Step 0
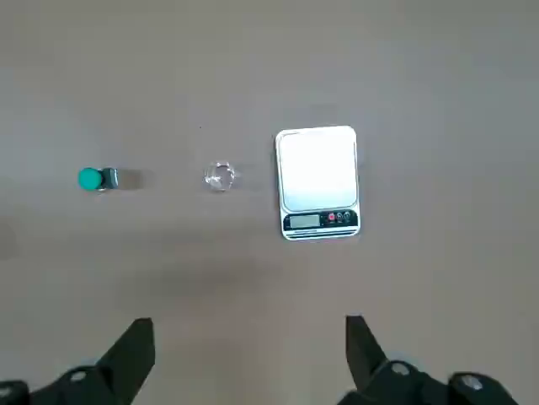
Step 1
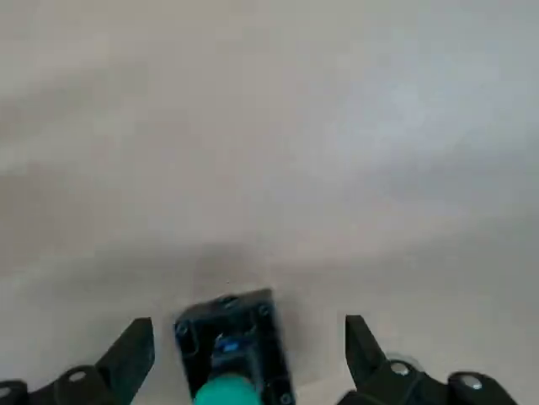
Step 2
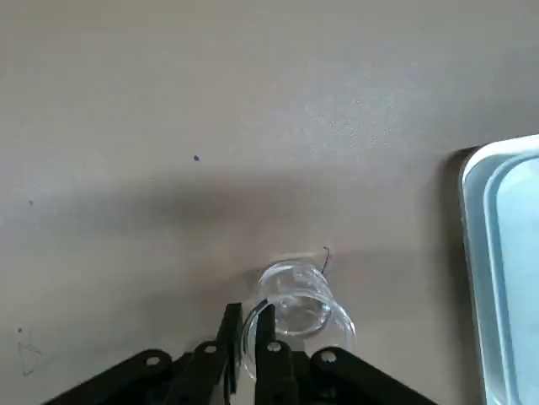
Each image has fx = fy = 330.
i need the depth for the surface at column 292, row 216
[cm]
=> 19.2 cm.
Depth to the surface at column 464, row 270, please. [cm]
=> It's roughly 19.3 cm from the lens.
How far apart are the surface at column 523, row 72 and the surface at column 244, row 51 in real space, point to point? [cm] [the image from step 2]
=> Just about 15.5 cm.
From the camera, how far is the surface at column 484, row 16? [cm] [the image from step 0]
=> Roughly 59.3 cm.
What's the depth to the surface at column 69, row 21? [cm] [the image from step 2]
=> 18.1 cm, roughly.
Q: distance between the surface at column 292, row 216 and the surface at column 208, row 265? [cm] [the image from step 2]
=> ~5.7 cm
